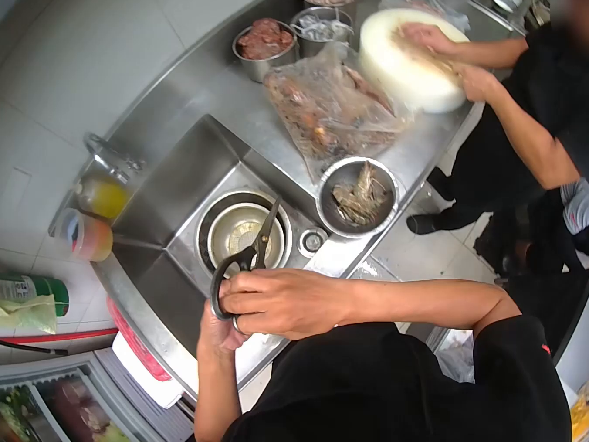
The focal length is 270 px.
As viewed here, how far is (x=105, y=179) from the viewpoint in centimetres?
57.6

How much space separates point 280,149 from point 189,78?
0.406 meters

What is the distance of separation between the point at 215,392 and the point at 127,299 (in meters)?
0.437

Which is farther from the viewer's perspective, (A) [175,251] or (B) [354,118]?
(A) [175,251]

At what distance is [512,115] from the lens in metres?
0.359

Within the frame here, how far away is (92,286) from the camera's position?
2.713ft

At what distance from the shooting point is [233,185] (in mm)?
975

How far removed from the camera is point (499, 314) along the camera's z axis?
0.780ft

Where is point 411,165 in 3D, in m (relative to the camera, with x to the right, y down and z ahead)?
(0.286, -0.134, 0.601)

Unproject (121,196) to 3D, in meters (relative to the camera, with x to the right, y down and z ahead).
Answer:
(-0.491, -0.062, 0.642)

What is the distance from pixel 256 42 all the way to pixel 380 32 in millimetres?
342

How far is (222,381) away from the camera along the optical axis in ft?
1.059

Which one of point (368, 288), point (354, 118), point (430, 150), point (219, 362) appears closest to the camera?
point (368, 288)

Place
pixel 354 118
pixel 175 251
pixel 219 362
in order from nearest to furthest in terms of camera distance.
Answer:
pixel 219 362
pixel 354 118
pixel 175 251

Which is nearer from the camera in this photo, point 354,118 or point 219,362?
point 219,362

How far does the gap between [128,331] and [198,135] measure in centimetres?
81.8

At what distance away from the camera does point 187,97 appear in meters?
0.710

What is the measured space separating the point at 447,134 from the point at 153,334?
0.973 metres

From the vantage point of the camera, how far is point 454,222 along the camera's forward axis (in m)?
1.181

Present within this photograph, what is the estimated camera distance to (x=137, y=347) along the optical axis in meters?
0.784

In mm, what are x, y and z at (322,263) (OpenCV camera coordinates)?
(62, 94, 589)

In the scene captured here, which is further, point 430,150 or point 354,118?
point 430,150

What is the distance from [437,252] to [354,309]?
1164 millimetres
